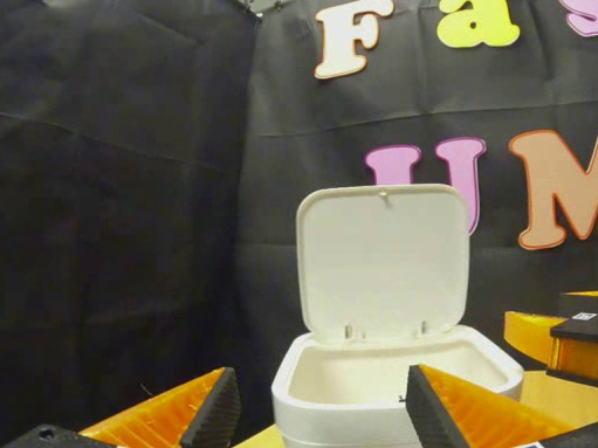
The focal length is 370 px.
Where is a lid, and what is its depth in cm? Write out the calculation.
Pixel: (384, 233)
Endpoints: (298, 266), (468, 260)
Size in pixels = √((468 - 298)² + (266 - 260)²) = 170 px
True size ≈ 20.1 cm
Distance from the camera = focal length · true size / size in pixels = 370 · 20.1 / 170 = 43.7 cm
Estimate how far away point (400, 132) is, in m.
0.953
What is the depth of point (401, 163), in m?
0.951
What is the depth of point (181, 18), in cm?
80.6
